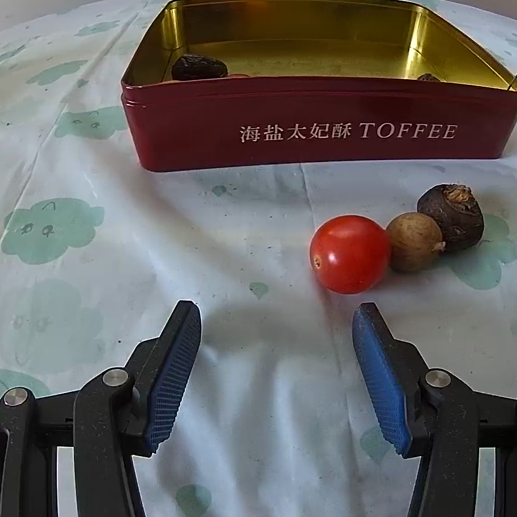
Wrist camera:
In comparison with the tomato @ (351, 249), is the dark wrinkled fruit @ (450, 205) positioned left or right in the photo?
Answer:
right
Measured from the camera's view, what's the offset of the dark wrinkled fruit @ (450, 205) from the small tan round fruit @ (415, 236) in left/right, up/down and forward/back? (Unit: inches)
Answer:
right by 1 inch, up by 1 inch, forward by 0 inches
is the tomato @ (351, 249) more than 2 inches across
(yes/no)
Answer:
no
